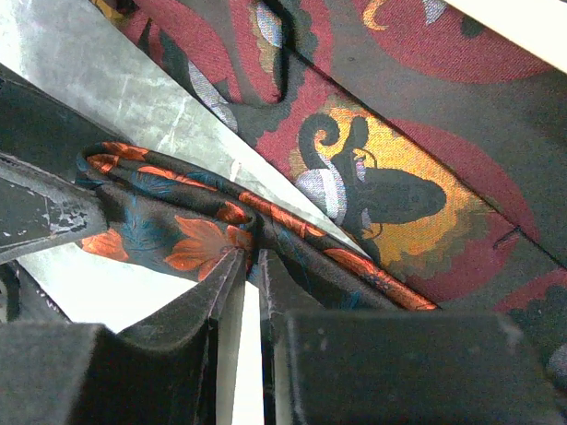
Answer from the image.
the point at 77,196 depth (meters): 0.126
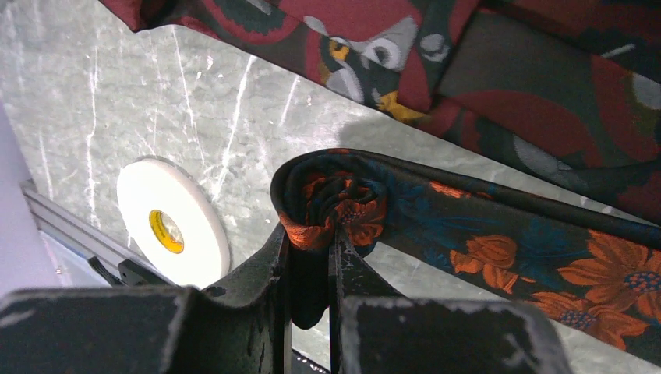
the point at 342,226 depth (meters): 0.137
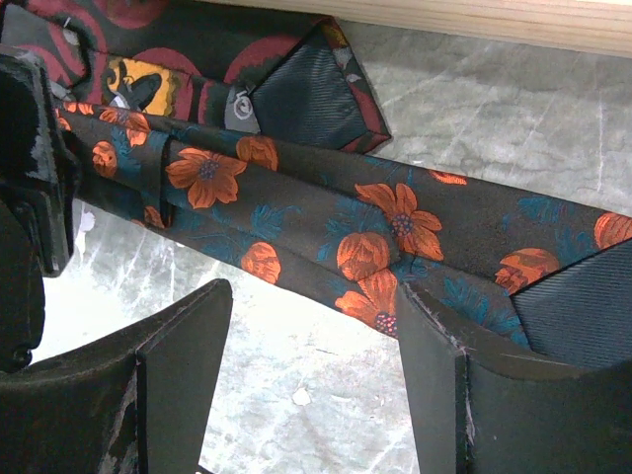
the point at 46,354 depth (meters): 0.318
